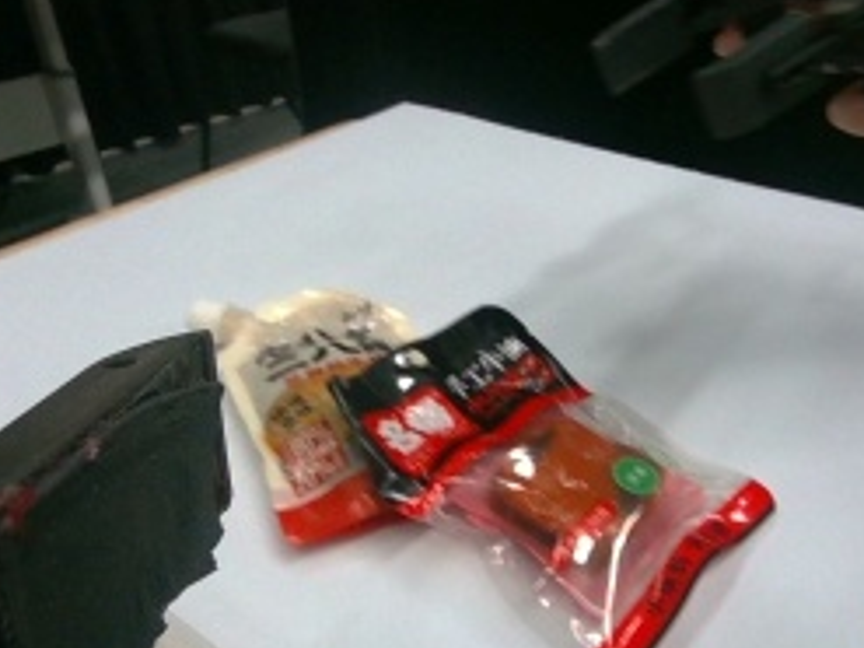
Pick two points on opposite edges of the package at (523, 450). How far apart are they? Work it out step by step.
True size ≈ 14.8 cm
Edge pixels: (405, 348), (686, 591)
Size in pixels = √((686 − 405)² + (591 − 348)²) = 371 px
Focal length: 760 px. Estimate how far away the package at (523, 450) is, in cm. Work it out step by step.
Depth = focal length × true size ÷ size in pixels = 760 × 14.8 ÷ 371 = 30.3 cm
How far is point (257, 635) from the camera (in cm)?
24.6
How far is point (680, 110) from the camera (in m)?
1.23
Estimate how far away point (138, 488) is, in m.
0.07
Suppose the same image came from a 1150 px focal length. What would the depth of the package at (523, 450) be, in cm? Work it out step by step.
Depth = focal length × true size ÷ size in pixels = 1150 × 14.8 ÷ 371 = 45.9 cm
